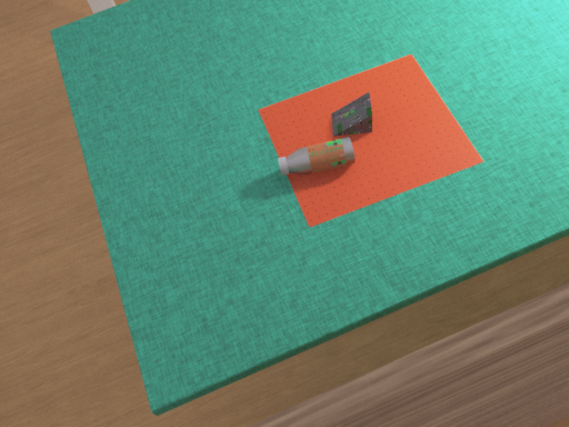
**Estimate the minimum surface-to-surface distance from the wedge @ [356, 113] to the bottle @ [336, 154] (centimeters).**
around 2.8 cm

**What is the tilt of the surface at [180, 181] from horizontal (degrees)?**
around 0°

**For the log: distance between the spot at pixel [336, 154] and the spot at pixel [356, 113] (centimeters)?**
around 9.8 cm

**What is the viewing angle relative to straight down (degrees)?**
around 30°

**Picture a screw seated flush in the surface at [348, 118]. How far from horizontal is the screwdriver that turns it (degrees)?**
around 55°

